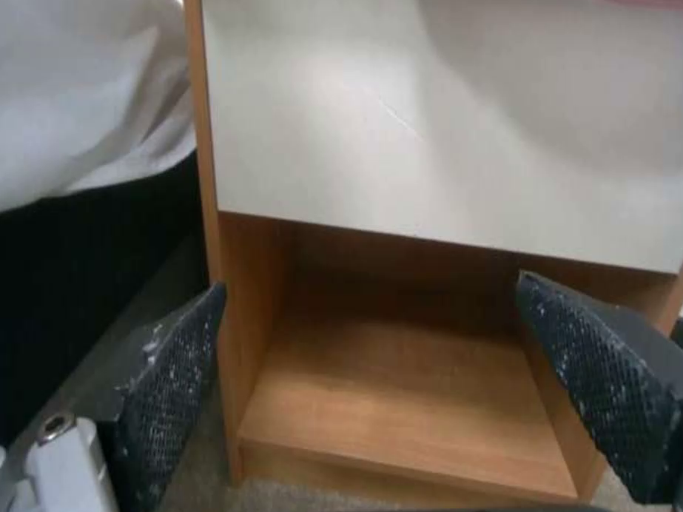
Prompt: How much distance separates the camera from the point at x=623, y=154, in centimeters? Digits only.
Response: 25.4

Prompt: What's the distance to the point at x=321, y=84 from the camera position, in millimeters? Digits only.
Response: 263

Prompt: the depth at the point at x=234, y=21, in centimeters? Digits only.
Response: 25.5

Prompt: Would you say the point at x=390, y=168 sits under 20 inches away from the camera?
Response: Yes.

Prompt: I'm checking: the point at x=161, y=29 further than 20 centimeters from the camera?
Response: Yes.

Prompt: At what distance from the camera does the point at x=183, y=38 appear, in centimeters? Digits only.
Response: 36.2

